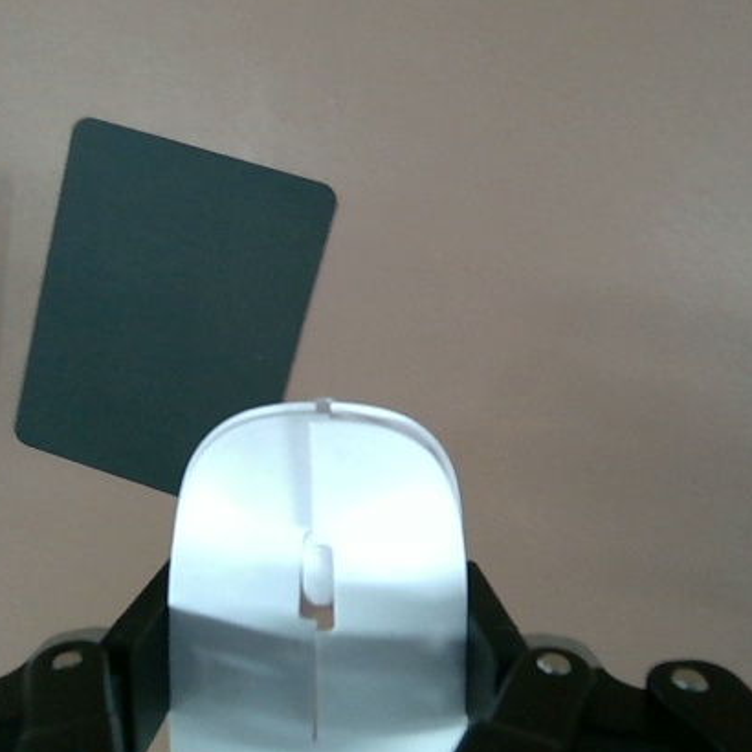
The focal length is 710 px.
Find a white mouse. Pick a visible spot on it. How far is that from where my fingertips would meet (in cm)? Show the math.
Where the fingertips would meet: pixel (322, 614), depth ≈ 16.4 cm
White mouse: pixel (318, 562), depth ≈ 13.3 cm
Ahead = object depth - fingertip depth = 13.3 - 16.4 = -3.1 cm
Right of the fingertips ≈ 0.1 cm
Down from the fingertips ≈ -2.2 cm
Distance = sqrt(ahead^2 + right^2 + down^2) = sqrt((-3.1)^2 + 0.1^2 + (-2.2)^2) = 3.8 cm
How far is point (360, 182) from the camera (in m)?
0.399
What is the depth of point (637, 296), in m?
0.390
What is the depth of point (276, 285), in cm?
41.3
